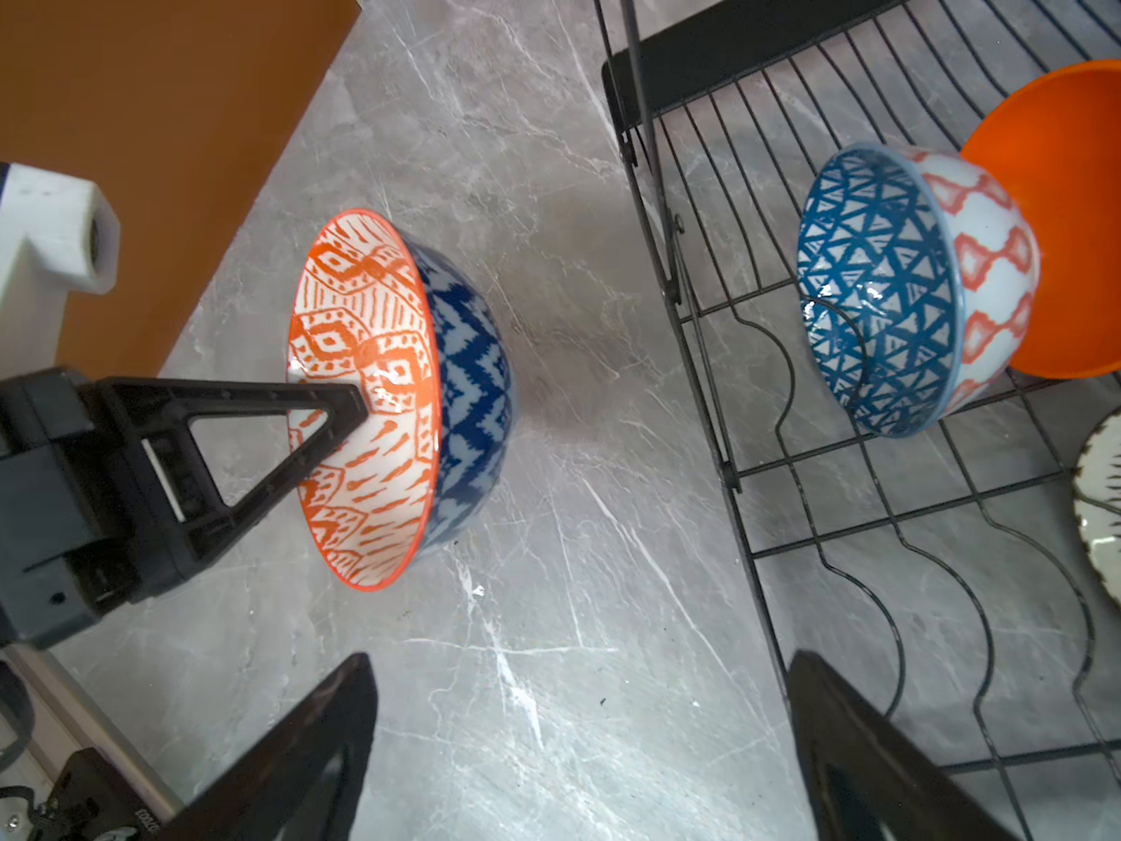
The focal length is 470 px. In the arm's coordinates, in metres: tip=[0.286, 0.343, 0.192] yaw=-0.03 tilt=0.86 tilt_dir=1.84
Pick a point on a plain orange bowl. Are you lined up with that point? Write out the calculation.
Plain orange bowl: pixel (1117, 218)
Going straight down, the gripper lands at: (683, 620)
Gap right in the image ≈ 0.189 m
Gap up in the image ≈ 0.143 m
Image right, in the arm's axes = (cos(yaw), sin(yaw)) = (cos(-0.03), sin(-0.03)) = (1.000, -0.030)
Image up, in the arm's axes = (-sin(yaw), cos(yaw)) = (0.030, 1.000)
Move = gap right × image right + gap up × image up = 0.189 × (1.000, -0.030) + 0.143 × (0.030, 1.000) = (0.193, 0.137) m
Goal = tip + move = (0.286, 0.343) + (0.193, 0.137) = (0.479, 0.480) m
Length of the move = √(0.193² + 0.137²) = 0.237 m
Lined up (within 0.02 m)? 0.237 ≥ 0.02, so no
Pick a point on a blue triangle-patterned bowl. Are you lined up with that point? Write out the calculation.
Blue triangle-patterned bowl: pixel (878, 291)
Going straight down, the gripper lands at: (683, 620)
Gap right in the image ≈ 0.117 m
Gap up in the image ≈ 0.152 m
Image right, in the arm's axes = (cos(yaw), sin(yaw)) = (cos(-0.03), sin(-0.03)) = (1.000, -0.030)
Image up, in the arm's axes = (-sin(yaw), cos(yaw)) = (0.030, 1.000)
Move = gap right × image right + gap up × image up = 0.117 × (1.000, -0.030) + 0.152 × (0.030, 1.000) = (0.122, 0.148) m
Goal = tip + move = (0.286, 0.343) + (0.122, 0.148) = (0.408, 0.491) m
Length of the move = √(0.122² + 0.148²) = 0.192 m
Lined up (within 0.02 m)? 0.192 ≥ 0.02, so no
